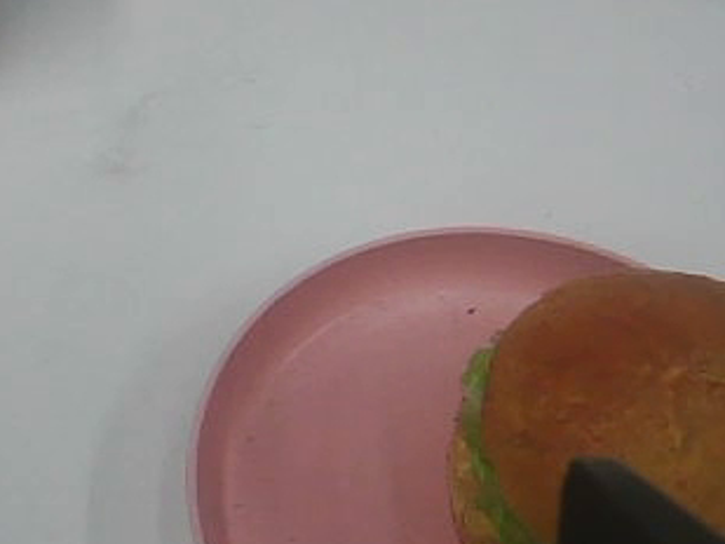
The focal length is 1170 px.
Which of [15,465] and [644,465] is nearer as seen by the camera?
[644,465]

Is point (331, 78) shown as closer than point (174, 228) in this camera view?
No

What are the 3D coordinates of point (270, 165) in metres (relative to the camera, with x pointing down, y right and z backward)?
(-0.046, -0.040, -0.505)

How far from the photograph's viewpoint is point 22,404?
416 millimetres

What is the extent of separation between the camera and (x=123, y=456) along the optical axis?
0.41m

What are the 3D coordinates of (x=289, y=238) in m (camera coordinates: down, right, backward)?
(-0.014, -0.030, -0.479)

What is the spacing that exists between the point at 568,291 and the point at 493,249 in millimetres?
95

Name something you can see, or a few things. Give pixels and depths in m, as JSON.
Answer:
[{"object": "burger", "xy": [660, 446], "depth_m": 0.306}]

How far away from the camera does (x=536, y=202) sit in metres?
0.50

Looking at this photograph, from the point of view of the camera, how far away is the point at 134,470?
402mm

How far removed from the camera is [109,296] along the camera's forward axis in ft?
1.48

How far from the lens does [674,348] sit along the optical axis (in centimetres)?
31.9

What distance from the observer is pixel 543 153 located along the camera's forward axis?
0.52 meters

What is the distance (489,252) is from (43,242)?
0.584ft

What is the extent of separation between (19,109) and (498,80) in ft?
0.73

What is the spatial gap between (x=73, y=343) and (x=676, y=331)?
0.22 metres

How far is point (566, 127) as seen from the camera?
1.754 feet

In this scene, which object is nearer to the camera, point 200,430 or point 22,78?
point 200,430
